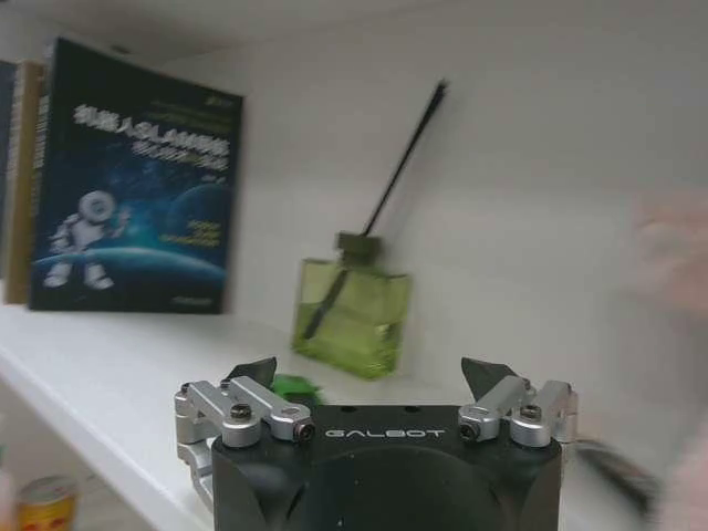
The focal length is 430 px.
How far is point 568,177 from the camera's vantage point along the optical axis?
0.307m

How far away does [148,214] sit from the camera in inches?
18.10

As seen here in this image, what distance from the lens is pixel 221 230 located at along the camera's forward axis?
0.503m

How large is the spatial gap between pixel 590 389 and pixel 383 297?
16.0 cm

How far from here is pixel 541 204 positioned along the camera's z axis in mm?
318

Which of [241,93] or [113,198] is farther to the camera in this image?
[241,93]

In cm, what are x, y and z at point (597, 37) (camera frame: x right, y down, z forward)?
(17.1, -16.0, 29.6)

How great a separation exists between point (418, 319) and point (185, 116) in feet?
1.096

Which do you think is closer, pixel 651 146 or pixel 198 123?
pixel 651 146

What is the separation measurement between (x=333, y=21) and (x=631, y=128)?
28.8 cm

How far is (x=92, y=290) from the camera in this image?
1.425 feet

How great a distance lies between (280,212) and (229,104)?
143mm

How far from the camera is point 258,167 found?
1.636 feet

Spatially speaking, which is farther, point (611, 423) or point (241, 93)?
point (241, 93)

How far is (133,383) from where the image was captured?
28.3 cm

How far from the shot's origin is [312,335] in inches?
15.59

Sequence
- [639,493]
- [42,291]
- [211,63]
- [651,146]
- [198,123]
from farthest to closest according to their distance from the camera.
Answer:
[211,63] > [198,123] > [42,291] > [651,146] > [639,493]

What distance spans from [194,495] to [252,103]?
1.438 feet

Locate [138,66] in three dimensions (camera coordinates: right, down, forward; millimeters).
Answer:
(-217, -209, 442)

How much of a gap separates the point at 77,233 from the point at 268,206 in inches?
7.54

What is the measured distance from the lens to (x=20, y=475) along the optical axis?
59.5 centimetres

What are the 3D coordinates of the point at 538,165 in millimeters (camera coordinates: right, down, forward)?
(140, -77, 319)

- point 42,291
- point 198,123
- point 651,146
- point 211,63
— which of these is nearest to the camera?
point 651,146
